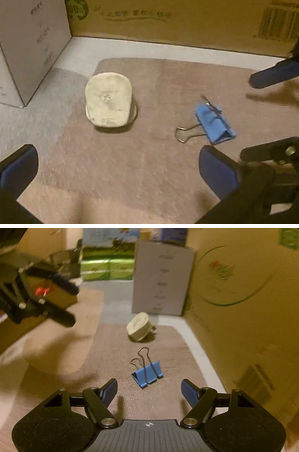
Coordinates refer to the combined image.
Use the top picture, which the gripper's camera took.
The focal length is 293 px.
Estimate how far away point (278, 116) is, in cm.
26.8
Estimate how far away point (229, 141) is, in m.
0.25
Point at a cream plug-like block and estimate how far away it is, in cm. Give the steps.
Location: (109, 100)
Edges: (108, 72), (108, 128)
Size in pixels = 128 - 72 = 56 px
Physical size ≈ 5.0 cm
Depth = focal length * physical size / size in pixels = 293 * 5.0 / 56 = 26.2 cm
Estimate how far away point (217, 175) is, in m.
0.12
